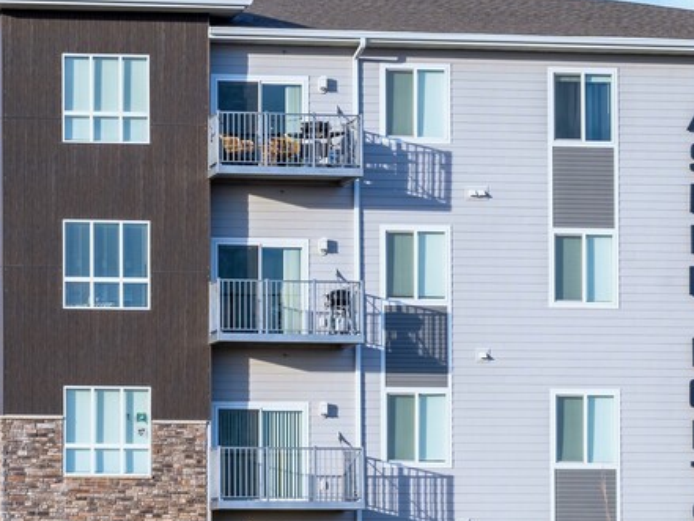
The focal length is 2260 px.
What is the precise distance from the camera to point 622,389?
4802 cm

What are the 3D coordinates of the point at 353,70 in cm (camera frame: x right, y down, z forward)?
(12, -394, 4706)

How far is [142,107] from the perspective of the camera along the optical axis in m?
45.3

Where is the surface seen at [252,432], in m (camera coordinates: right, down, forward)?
(-1.92, 3.49, 45.95)

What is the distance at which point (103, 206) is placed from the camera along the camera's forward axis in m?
45.0

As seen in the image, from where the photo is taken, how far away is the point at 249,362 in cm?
4618

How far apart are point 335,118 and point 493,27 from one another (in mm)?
4248

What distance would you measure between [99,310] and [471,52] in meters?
9.69

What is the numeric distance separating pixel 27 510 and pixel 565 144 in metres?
13.8

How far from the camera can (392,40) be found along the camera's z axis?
1854 inches

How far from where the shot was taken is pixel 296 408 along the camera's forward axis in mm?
46213

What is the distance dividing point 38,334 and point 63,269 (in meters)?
1.39

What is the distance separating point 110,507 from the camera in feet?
145

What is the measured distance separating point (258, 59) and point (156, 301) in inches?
220

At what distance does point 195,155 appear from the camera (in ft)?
149

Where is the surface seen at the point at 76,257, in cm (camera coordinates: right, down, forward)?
(-539, -7, 4486)

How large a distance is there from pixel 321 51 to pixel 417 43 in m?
2.04

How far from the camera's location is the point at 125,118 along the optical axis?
45.2 m
